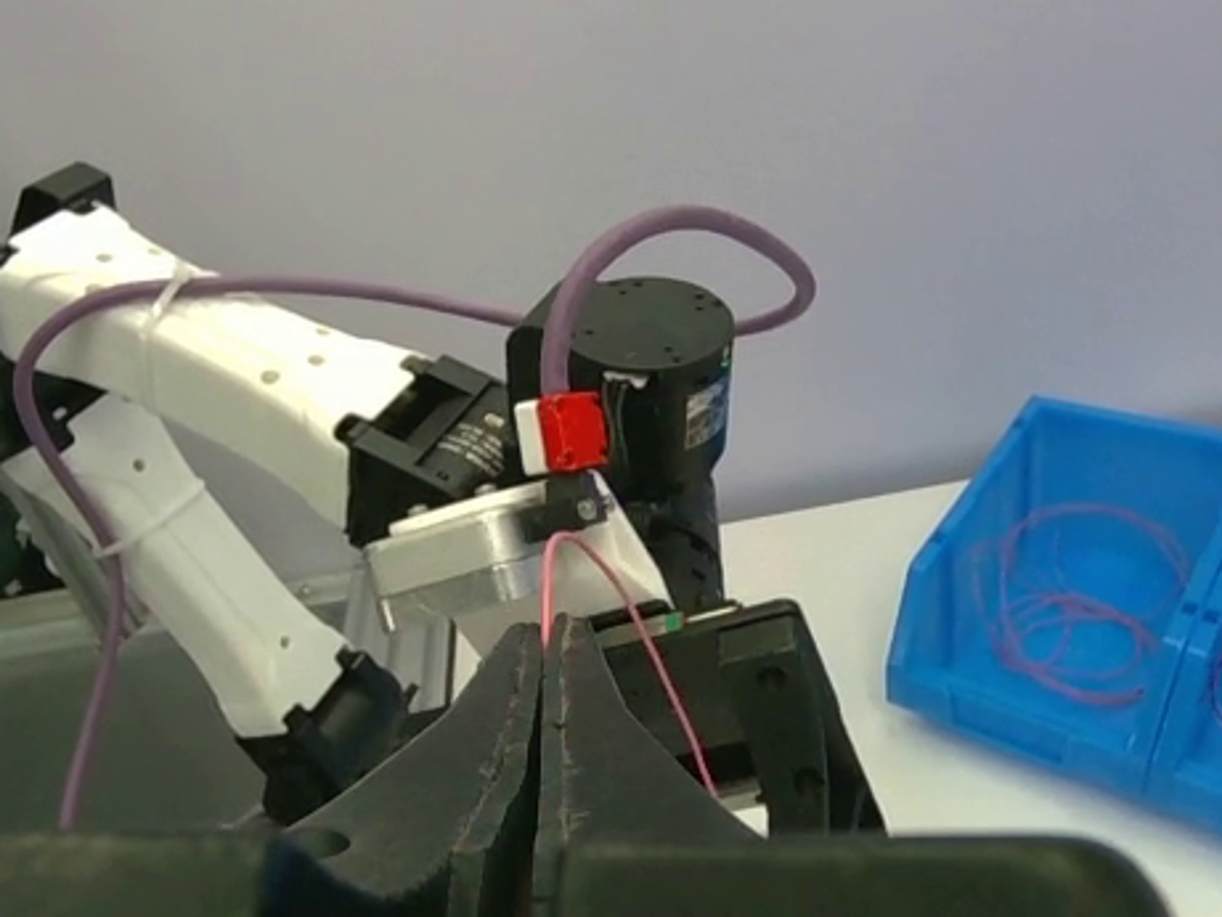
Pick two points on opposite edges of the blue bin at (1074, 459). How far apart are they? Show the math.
Physical span ≈ 14.8 cm
Opposite edges: (941, 523), (1194, 619)
Apparent span = sqrt((1194 - 941)^2 + (619 - 523)^2) = 271 px
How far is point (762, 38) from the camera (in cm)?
65.9
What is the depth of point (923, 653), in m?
0.65
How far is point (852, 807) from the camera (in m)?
0.31
